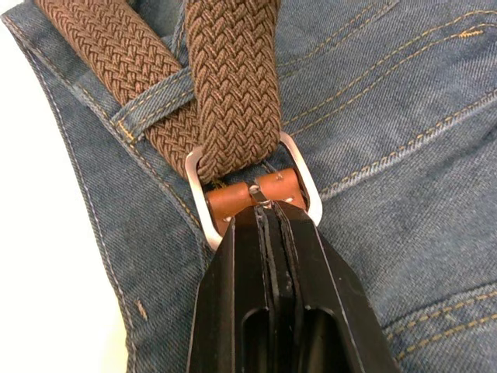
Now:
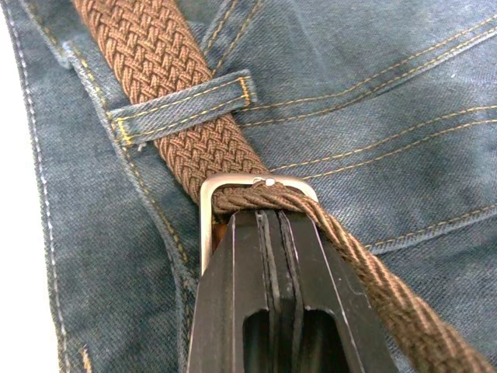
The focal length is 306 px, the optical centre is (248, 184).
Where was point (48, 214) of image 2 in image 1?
[93, 211]
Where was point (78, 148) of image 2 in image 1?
[106, 158]
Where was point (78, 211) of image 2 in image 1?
[115, 204]
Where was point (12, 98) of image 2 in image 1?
[53, 137]
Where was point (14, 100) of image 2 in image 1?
[55, 138]
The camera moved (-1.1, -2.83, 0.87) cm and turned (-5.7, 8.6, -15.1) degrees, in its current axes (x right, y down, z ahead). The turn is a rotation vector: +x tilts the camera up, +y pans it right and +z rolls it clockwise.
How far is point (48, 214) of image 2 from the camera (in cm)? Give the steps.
Match in image 1: (93, 211)
Lens distortion: small
Corrected for the turn = (93, 211) rotated by (5.7, -8.6, 15.1) degrees = (32, 130)
Parallax in y = 130 - 214 = -84 px
Pixels from centre = 130 - 184 = -54 px
Depth = (focal length × move down - pixels from centre × move ahead) / parallax = (306 × (-2.83) - (-54) × 0.87) / (-84) = (-865.98 - (-46.98)) / (-84) = -819 / (-84) = 9.8 cm
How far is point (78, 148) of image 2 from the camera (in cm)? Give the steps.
Match in image 1: (106, 158)
Lens distortion: small
Corrected for the turn = (106, 158) rotated by (5.7, -8.6, 15.1) degrees = (60, 77)
Parallax in y = 77 - 148 = -71 px
Pixels from centre = 77 - 184 = -107 px
Depth = (focal length × move down - pixels from centre × move ahead) / parallax = (306 × (-2.83) - (-107) × 0.87) / (-71) = (-865.98 - (-93.09)) / (-71) = -772.89 / (-71) = 10.9 cm
